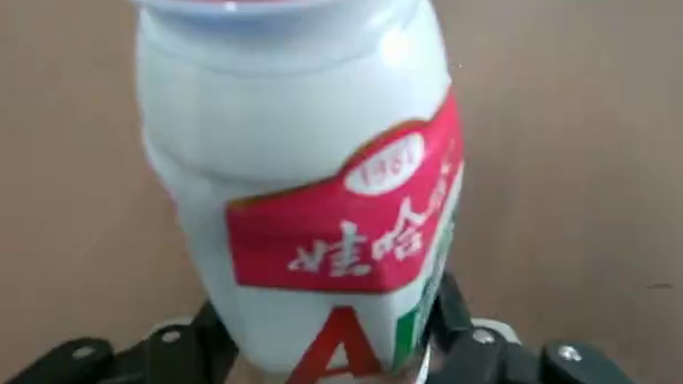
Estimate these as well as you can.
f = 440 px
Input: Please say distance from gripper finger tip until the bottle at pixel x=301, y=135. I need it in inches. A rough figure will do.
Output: approximately 4 in
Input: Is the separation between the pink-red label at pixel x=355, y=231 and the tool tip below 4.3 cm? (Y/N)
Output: N
